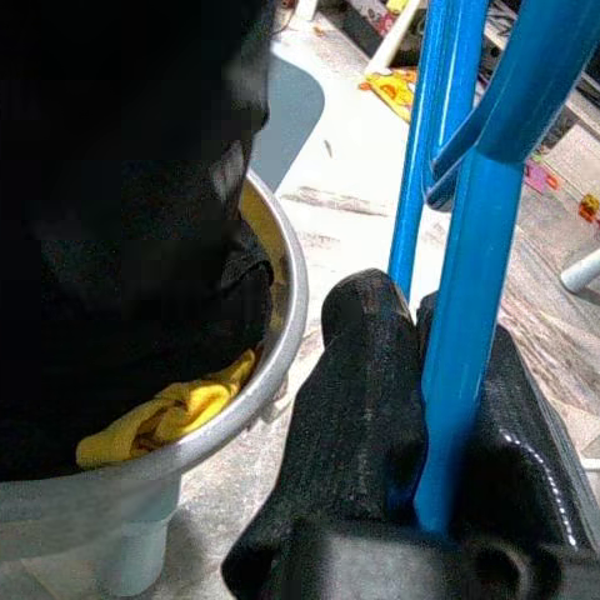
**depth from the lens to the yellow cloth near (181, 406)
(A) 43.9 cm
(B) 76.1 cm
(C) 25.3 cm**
(C) 25.3 cm

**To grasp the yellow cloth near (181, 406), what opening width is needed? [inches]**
0.9 in

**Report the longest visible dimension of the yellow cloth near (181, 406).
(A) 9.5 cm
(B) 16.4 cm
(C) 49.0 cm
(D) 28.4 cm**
(A) 9.5 cm

